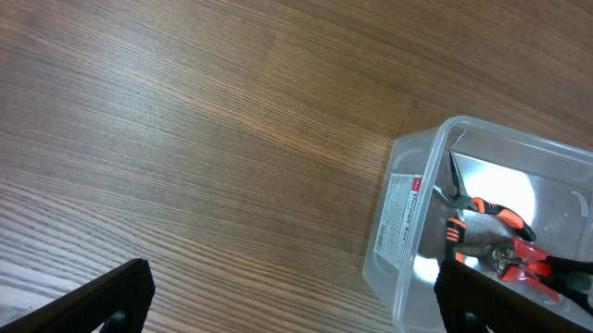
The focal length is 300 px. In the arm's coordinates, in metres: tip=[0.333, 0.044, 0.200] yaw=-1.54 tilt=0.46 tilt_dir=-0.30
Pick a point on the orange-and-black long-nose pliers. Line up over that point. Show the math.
Orange-and-black long-nose pliers: at (454, 195)
Going straight down, the gripper lands at: (262, 195)
Gap right in the image ≈ 0.213 m
Gap up in the image ≈ -0.001 m
Image right, in the arm's axes = (cos(yaw), sin(yaw)) = (cos(-1.54), sin(-1.54)) = (0.031, -1.000)
Image up, in the arm's axes = (-sin(yaw), cos(yaw)) = (1.000, 0.031)
Move = gap right × image right + gap up × image up = 0.213 × (0.031, -1.000) + (-0.001) × (1.000, 0.031) = (0.006, -0.213) m
Goal = tip + move = (0.333, 0.044) + (0.006, -0.213) = (0.339, -0.169) m
Length of the move = √(0.006² + (-0.213)²) = 0.213 m
Lined up before moving (within 0.02 m)? 0.213 ≥ 0.02, so no
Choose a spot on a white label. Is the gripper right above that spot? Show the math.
White label: at (398, 204)
Going straight down, the gripper lands at: (262, 195)
Gap right in the image ≈ 0.121 m
Gap up in the image ≈ -0.003 m
Image right, in the arm's axes = (cos(yaw), sin(yaw)) = (cos(-1.54), sin(-1.54)) = (0.031, -1.000)
Image up, in the arm's axes = (-sin(yaw), cos(yaw)) = (1.000, 0.031)
Move = gap right × image right + gap up × image up = 0.121 × (0.031, -1.000) + (-0.003) × (1.000, 0.031) = (0.001, -0.121) m
Goal = tip + move = (0.333, 0.044) + (0.001, -0.121) = (0.334, -0.077) m
Length of the move = √(0.001² + (-0.121)²) = 0.121 m
Lined up (within 0.02 m)? 0.121 ≥ 0.02, so no
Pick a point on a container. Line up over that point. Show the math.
Container: at (525, 171)
Going straight down, the gripper lands at: (262, 195)
Gap right in the image ≈ 0.315 m
Gap up in the image ≈ 0.026 m
Image right, in the arm's axes = (cos(yaw), sin(yaw)) = (cos(-1.54), sin(-1.54)) = (0.031, -1.000)
Image up, in the arm's axes = (-sin(yaw), cos(yaw)) = (1.000, 0.031)
Move = gap right × image right + gap up × image up = 0.315 × (0.031, -1.000) + 0.026 × (1.000, 0.031) = (0.036, -0.314) m
Goal = tip + move = (0.333, 0.044) + (0.036, -0.314) = (0.369, -0.270) m
Length of the move = √(0.036² + (-0.314)²) = 0.316 m
Lined up before moving (within 0.02 m)? 0.316 ≥ 0.02, so no
